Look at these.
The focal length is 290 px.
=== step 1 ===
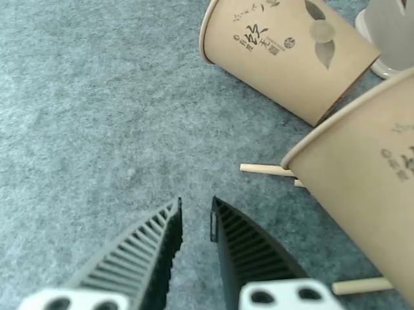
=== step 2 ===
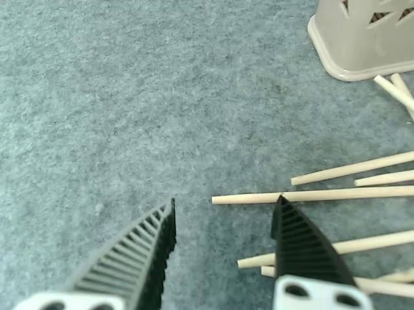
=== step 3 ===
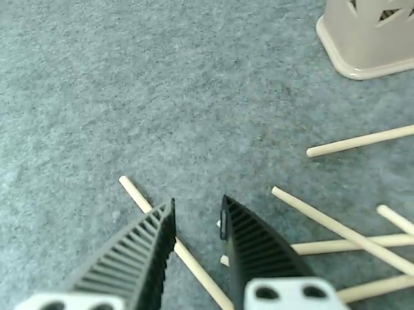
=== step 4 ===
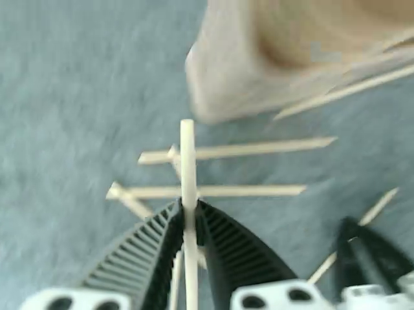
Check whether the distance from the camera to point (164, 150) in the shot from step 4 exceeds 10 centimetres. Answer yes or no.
Yes.

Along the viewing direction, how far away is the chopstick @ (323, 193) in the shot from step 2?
Approx. 15.0 centimetres.

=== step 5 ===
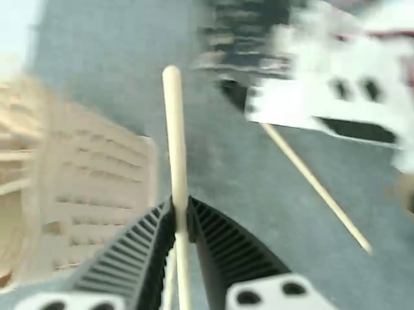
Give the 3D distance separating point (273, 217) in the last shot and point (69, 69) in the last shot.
Approx. 26.2 centimetres.

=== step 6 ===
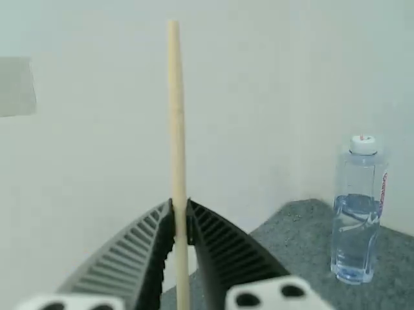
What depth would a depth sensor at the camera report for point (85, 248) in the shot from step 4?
Approx. 26.5 centimetres.

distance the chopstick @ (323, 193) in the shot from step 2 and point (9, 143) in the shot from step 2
Approx. 17.9 centimetres.

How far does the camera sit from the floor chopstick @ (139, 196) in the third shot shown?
Approx. 16.2 centimetres.

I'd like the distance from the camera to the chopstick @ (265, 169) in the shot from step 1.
Approx. 15.9 centimetres.

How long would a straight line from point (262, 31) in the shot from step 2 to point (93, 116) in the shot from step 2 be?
Approx. 12.3 centimetres.

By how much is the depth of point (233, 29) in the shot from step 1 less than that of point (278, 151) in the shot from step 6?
48.3 centimetres.

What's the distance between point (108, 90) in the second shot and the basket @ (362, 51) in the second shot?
Approx. 15.1 centimetres.

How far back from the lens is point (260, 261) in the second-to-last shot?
Approx. 8.5 centimetres.

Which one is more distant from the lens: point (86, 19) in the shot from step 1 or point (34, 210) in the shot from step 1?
Point (86, 19) in the shot from step 1.

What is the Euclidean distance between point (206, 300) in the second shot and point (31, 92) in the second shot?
Approx. 16.1 centimetres.

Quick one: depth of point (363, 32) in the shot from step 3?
Approx. 15.6 centimetres.

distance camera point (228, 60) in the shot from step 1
Approx. 15.2 centimetres.

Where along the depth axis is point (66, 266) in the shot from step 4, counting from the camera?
Approx. 26.5 centimetres.

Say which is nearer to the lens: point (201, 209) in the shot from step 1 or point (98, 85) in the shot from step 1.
Point (201, 209) in the shot from step 1.

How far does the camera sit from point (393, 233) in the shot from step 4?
Approx. 32.0 centimetres.

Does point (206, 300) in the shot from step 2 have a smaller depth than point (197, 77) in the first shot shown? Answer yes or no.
Yes.

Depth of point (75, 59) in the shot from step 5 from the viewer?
Approx. 32.4 centimetres.

